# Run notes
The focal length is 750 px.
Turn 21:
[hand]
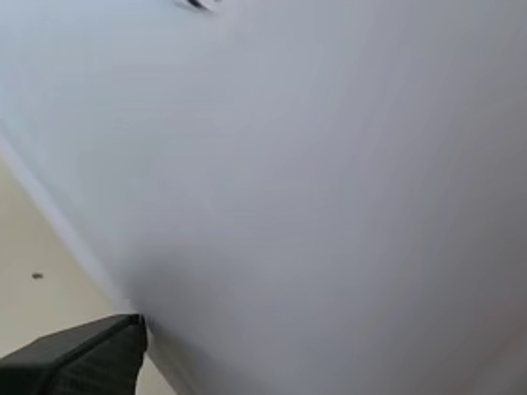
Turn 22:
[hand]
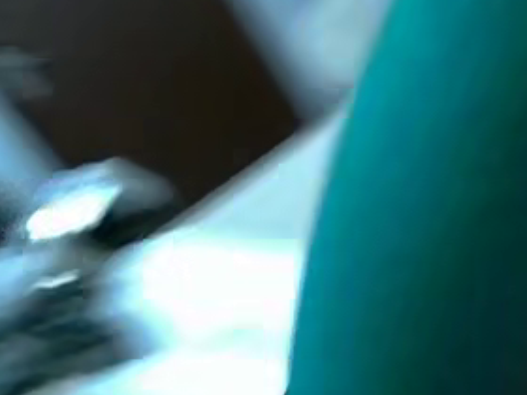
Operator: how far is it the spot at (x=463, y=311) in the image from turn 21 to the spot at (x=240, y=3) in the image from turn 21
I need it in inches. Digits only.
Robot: 2.3
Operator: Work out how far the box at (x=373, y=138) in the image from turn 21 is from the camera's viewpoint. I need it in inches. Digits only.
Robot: 3.8
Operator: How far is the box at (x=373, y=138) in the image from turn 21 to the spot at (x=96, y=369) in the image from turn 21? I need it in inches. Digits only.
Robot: 1.7
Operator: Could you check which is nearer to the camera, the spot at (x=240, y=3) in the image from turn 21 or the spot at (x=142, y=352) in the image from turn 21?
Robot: spot at (x=142, y=352) in the image from turn 21
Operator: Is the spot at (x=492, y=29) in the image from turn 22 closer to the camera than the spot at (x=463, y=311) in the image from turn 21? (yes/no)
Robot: yes
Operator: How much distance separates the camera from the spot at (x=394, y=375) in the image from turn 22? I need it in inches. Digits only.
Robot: 1.9
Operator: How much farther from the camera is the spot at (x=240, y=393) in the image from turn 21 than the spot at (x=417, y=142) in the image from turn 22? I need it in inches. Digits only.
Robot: 1.9
